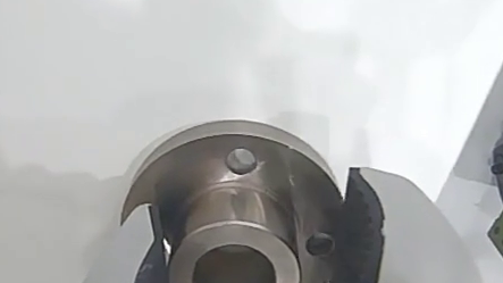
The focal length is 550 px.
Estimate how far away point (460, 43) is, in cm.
11.1
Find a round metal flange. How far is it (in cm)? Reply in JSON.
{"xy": [248, 200], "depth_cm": 11.4}
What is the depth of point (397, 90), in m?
0.12
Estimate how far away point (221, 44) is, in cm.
11.2
